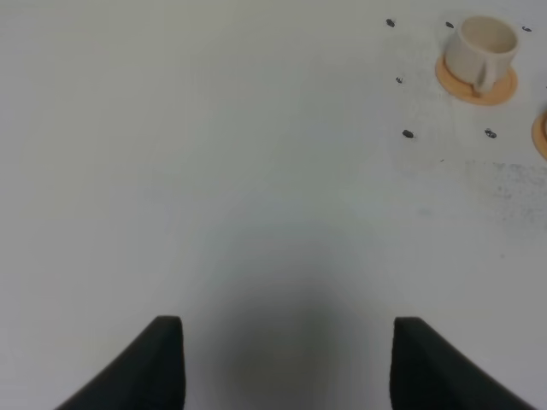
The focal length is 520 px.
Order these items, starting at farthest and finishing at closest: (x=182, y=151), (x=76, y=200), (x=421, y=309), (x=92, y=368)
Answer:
(x=182, y=151) > (x=76, y=200) > (x=421, y=309) > (x=92, y=368)

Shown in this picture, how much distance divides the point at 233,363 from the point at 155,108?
0.241 m

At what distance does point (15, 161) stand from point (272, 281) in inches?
9.12

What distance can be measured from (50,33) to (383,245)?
38.5cm

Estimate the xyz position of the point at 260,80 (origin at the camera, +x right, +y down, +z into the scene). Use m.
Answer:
(-0.012, -0.115, 0.493)

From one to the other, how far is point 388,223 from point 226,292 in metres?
0.137

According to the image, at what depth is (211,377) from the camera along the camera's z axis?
327 mm

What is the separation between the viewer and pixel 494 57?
17.94 inches

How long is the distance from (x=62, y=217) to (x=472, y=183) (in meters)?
0.325

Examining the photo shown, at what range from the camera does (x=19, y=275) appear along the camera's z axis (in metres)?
0.363

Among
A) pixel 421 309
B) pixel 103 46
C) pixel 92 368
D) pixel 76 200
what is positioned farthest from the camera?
pixel 103 46

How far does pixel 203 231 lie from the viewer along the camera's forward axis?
0.390 meters

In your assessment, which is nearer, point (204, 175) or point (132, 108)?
point (204, 175)

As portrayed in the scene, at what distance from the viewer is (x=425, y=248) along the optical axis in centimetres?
39.1

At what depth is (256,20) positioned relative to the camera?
54.7 centimetres

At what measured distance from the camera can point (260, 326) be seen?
0.348 meters

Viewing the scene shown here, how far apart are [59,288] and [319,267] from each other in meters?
0.181

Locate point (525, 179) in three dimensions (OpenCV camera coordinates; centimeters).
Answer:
(20.9, -1.8, 43.5)

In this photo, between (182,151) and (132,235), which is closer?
(132,235)

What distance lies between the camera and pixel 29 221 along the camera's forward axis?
390 millimetres

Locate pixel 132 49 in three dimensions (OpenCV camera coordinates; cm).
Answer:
(-13.6, -14.9, 51.1)

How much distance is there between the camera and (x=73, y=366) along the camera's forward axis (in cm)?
32.8

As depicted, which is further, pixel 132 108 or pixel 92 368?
pixel 132 108
